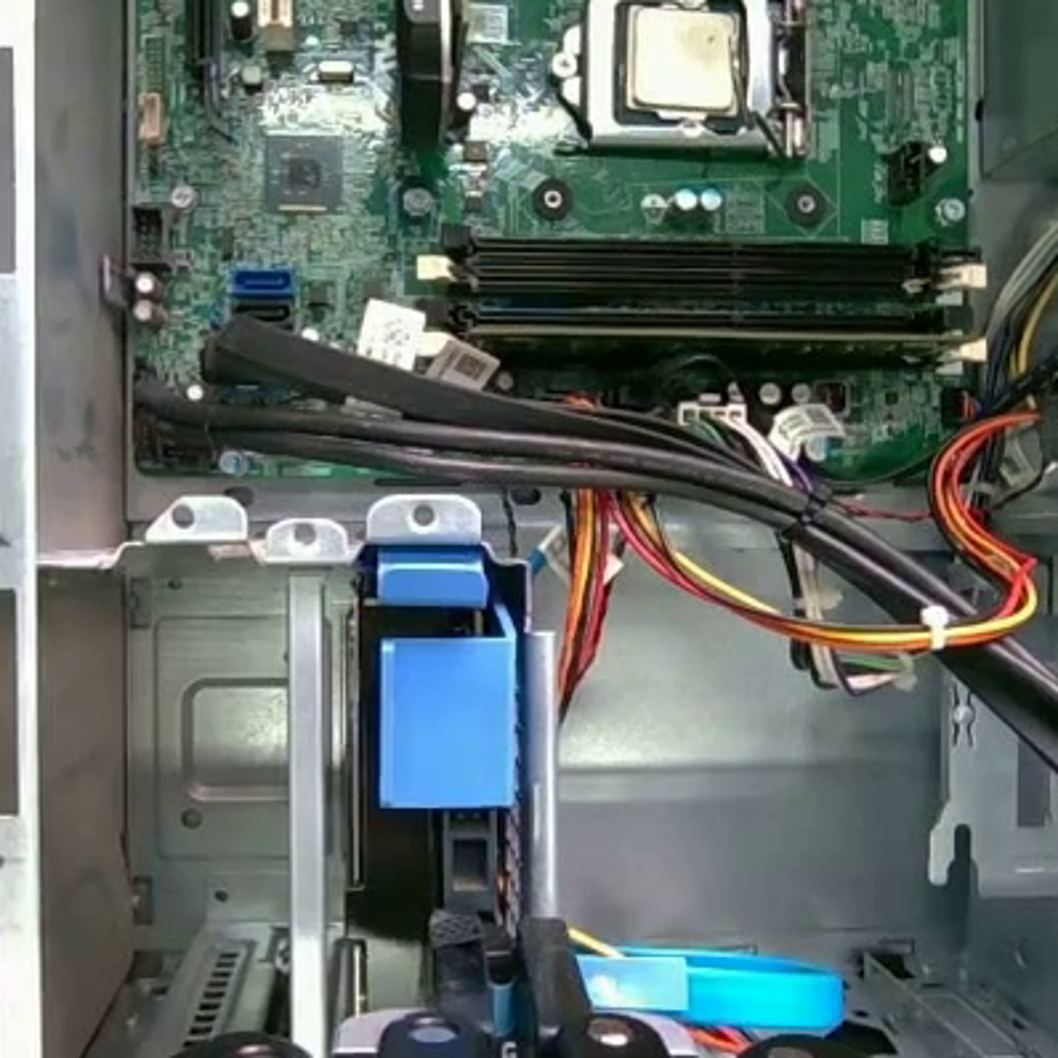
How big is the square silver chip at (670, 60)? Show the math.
Physical span ≈ 3.2 cm
Edges: (629, 58), (741, 64)
Span in pixels = √((741 − 629)² + (64 − 58)²) = 112 px
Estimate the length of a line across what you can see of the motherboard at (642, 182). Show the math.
Physical span ≈ 24.5 cm
Edges: (134, 182), (966, 182)
Span in pixels = 966 − 134 = 832 px
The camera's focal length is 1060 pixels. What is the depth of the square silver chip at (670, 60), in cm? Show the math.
Distance from the camera = focal length × physical span / span in pixels = 1060 × 3.2 / 112 = 30.3 cm
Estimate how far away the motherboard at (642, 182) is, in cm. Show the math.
Distance from the camera = focal length × physical span / span in pixels = 1060 × 24.5 / 832 = 31.2 cm
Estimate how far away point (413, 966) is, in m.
0.166
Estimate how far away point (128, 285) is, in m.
0.295
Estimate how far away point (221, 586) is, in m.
0.312
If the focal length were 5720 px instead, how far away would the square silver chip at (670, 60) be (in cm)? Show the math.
Distance from the camera = focal length × physical span / span in pixels = 5720 × 3.2 / 112 = 163.4 cm
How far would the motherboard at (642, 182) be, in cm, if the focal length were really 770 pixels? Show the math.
Distance from the camera = focal length × physical span / span in pixels = 770 × 24.5 / 832 = 22.7 cm
